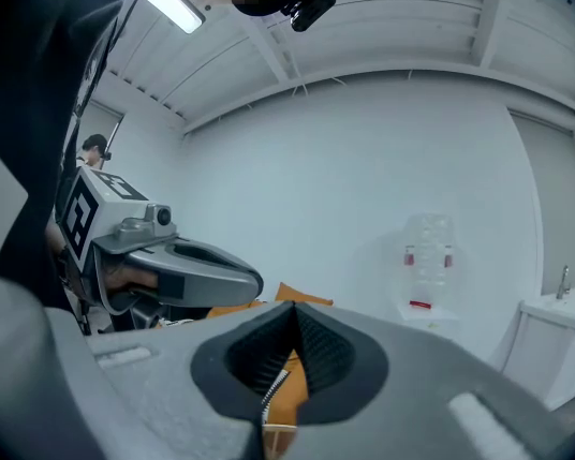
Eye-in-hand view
Of the surface at (299, 187) and the surface at (177, 195), is the latter farther from the camera?

yes

Give me the difference in range between the surface at (234, 213) and the surface at (327, 210), the first being farther. Reply in plain English.

With the surface at (327, 210) set to zero depth, the surface at (234, 213) sits at 0.42 m.

is the surface at (296, 204) further away than 0.6 m from cam

yes

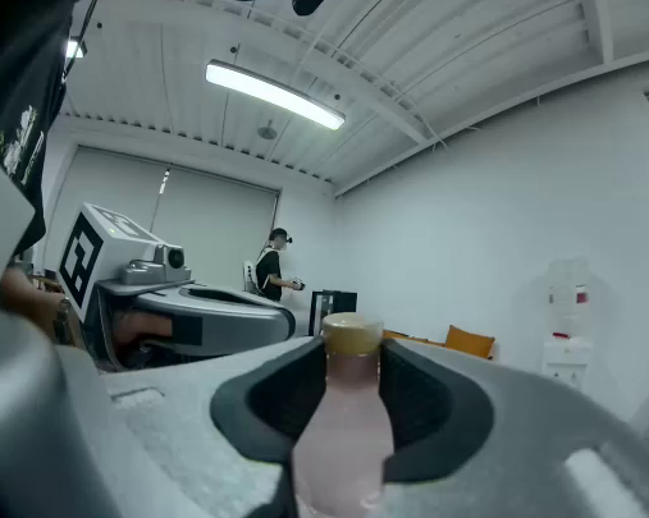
Of the surface at (273, 157) and the surface at (356, 383), is the latter farther from the camera?

no

Give me the difference in range between the surface at (375, 180) and the surface at (360, 108), the first being farther. Reply in plain English.

With the surface at (360, 108) set to zero depth, the surface at (375, 180) sits at 1.05 m.

is the surface at (398, 313) further away than 3 m from cam

no

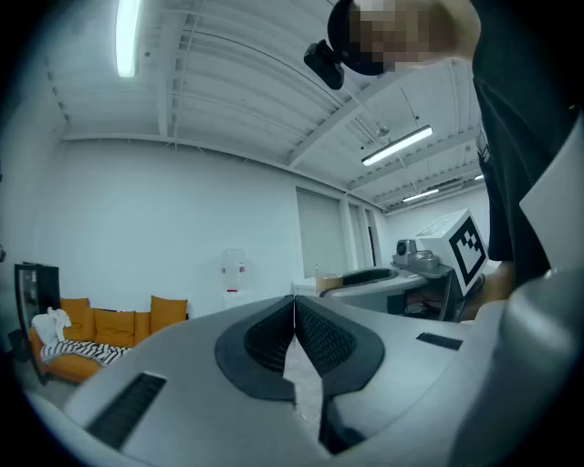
Of the surface at (335, 184) and the surface at (175, 231), is the latter farther from the camera?

no

Give me the difference in range between the surface at (408, 194) and the surface at (382, 167), the first being farther. Reply in plain English.

With the surface at (382, 167) set to zero depth, the surface at (408, 194) sits at 0.90 m.

is the surface at (360, 191) further away than 1.5 m from cam

yes

